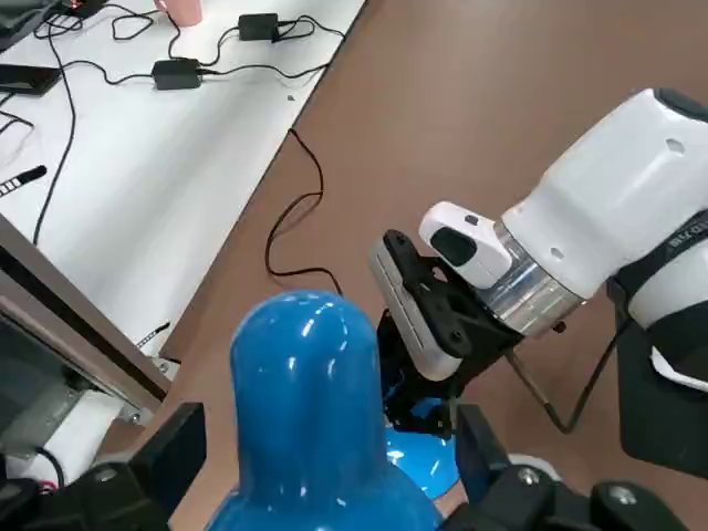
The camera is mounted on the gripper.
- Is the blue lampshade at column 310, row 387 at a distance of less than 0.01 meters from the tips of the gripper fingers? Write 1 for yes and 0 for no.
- 0
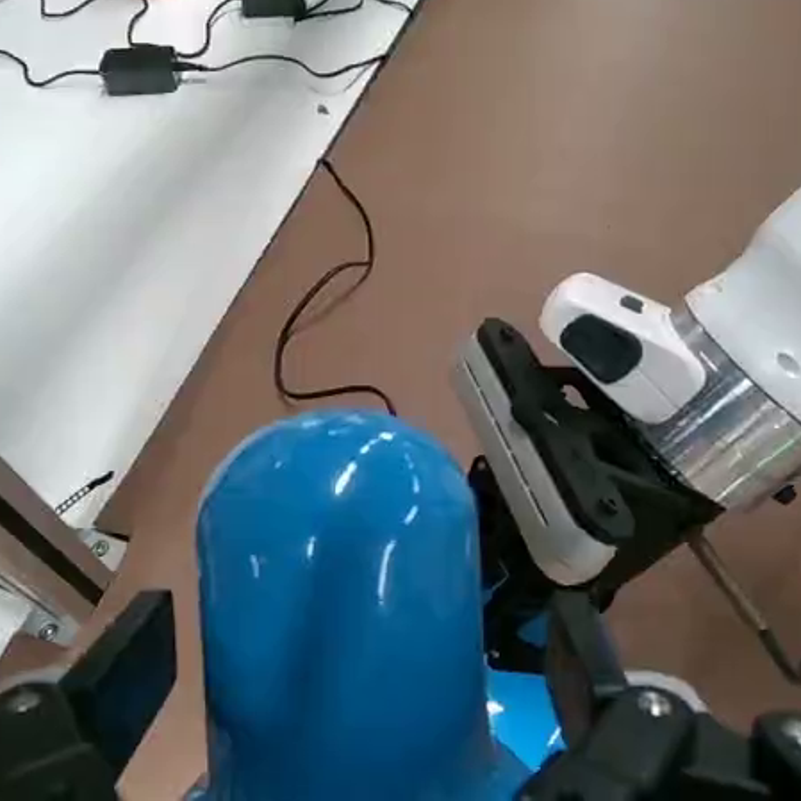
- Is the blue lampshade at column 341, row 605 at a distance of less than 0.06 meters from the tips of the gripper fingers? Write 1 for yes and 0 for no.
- 1
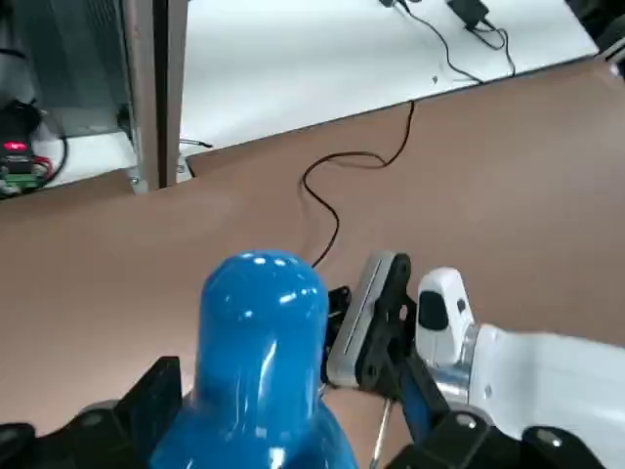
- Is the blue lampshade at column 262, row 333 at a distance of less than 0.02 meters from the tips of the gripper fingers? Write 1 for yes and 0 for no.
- 0
